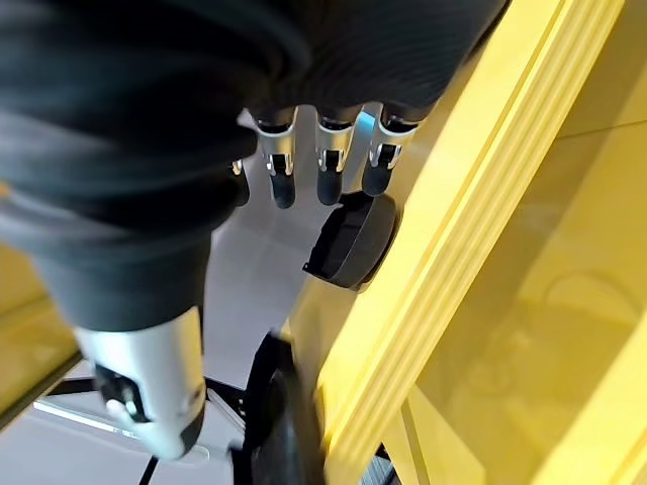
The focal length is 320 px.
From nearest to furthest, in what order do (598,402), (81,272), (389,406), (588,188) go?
1. (81,272)
2. (389,406)
3. (598,402)
4. (588,188)

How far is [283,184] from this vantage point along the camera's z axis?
17.4 centimetres

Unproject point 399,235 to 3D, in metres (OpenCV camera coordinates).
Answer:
(0.089, -0.022, 0.310)

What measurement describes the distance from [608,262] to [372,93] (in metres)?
0.559

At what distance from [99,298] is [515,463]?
624 millimetres

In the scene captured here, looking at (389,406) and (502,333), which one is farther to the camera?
(502,333)

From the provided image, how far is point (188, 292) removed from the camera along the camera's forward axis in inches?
2.68

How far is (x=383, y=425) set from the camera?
283 mm

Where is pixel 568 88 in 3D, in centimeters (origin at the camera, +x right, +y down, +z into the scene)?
(18.6, -12.2, 22.7)

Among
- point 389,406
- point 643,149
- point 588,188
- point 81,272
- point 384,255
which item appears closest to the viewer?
point 81,272

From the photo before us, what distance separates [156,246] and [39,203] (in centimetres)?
1.8

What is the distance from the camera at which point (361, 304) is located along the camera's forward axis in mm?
335

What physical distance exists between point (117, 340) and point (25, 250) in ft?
0.080

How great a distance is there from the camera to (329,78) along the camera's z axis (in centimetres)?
7.4

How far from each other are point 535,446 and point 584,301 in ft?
0.731

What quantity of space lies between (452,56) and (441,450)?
724 mm

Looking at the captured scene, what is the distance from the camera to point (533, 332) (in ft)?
1.724

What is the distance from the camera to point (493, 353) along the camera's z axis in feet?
1.911

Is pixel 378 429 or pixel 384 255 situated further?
pixel 384 255

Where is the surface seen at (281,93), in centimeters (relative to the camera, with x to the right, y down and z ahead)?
(-0.6, -3.8, 7.4)

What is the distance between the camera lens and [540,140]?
0.236m

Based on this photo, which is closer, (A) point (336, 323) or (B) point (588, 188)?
(A) point (336, 323)

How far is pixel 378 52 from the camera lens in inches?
2.72
